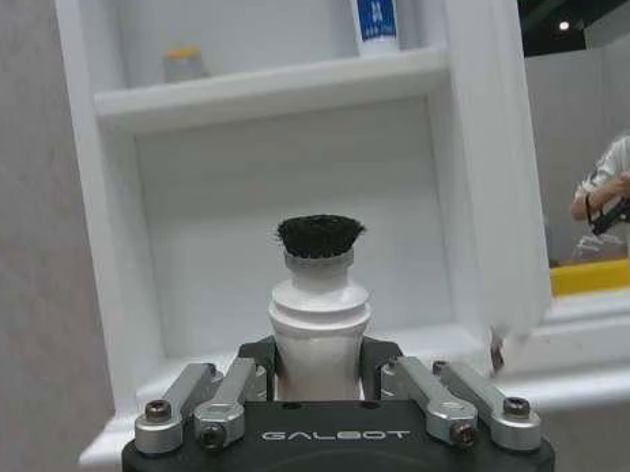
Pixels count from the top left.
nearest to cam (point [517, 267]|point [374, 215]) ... point [517, 267]
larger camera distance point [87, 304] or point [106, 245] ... point [87, 304]
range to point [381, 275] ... 49.1 cm
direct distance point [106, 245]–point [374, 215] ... 23.3 cm
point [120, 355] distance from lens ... 39.3 cm
